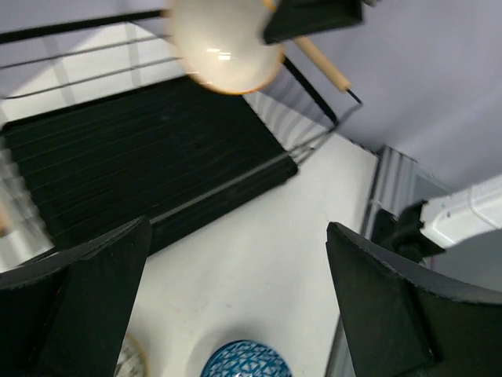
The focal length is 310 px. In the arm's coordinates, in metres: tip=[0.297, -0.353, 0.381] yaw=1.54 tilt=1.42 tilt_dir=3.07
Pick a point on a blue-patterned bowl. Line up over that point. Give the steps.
Blue-patterned bowl: at (241, 357)
Going straight down, the gripper lands at: (182, 323)
Offset right in the picture ≈ 0.077 m
Offset up in the picture ≈ -0.045 m
Picture right, in the arm's axes = (cos(yaw), sin(yaw)) = (cos(1.54), sin(1.54)) = (0.031, 1.000)
Picture up, in the arm's axes = (-sin(yaw), cos(yaw)) = (-1.000, 0.031)
Move = offset right · picture right + offset up · picture up = 0.077 · (0.031, 1.000) + (-0.045) · (-1.000, 0.031) = (0.047, 0.076) m
Goal = tip + move = (0.297, -0.353) + (0.047, 0.076) = (0.344, -0.277) m
Distance to move = √(0.047² + 0.076²) = 0.089 m
Already lined up (within 0.02 m)? 0.089 ≥ 0.02, so no
